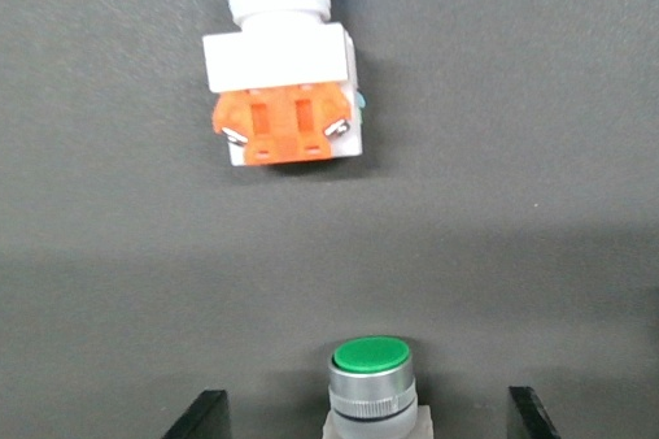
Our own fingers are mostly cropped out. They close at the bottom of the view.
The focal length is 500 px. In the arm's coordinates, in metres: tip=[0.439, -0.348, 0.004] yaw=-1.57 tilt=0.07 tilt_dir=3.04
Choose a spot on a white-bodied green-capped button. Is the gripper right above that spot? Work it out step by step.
White-bodied green-capped button: at (374, 438)
Spot straight below the gripper: (370, 424)
Offset right in the picture ~ 0.002 m
Offset up in the picture ~ 0.001 m
Picture right, in the arm's axes = (cos(yaw), sin(yaw)) = (cos(-1.57), sin(-1.57)) = (0.001, -1.000)
Picture up, in the arm's axes = (-sin(yaw), cos(yaw)) = (1.000, 0.001)
Move = offset right * picture right + offset up * picture up = 0.002 * (0.001, -1.000) + 0.001 * (1.000, 0.001) = (0.001, -0.002) m
Target = tip + move = (0.439, -0.348) + (0.001, -0.002) = (0.440, -0.350) m
Length of the move = sqrt(0.001**2 + (-0.002)**2) = 0.002 m
Lined up (within 0.02 m)? 0.002 < 0.02, so yes
